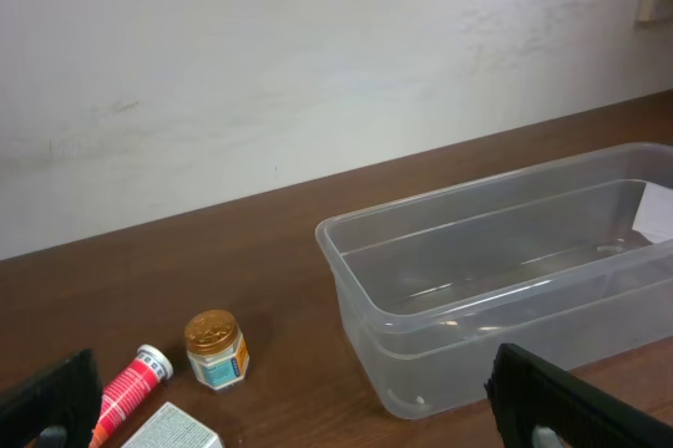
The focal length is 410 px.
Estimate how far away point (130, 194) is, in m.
0.590
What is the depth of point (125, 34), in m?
0.506
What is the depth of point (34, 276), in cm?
51.6
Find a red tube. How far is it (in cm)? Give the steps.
Location: (150, 368)
Edges: (110, 384), (133, 408)
Apparent size = √((133 − 110)² + (408 − 384)²) = 33 px
True size ≈ 2.5 cm
Distance from the camera = focal length × true size ÷ apparent size = 410 × 2.5 ÷ 33 = 31.1 cm
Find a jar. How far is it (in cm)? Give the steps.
Location: (213, 335)
Edges: (204, 312), (229, 386)
Apparent size = √((229 − 204)² + (386 − 312)²) = 78 px
True size ≈ 6.0 cm
Distance from the camera = focal length × true size ÷ apparent size = 410 × 6.0 ÷ 78 = 31.5 cm
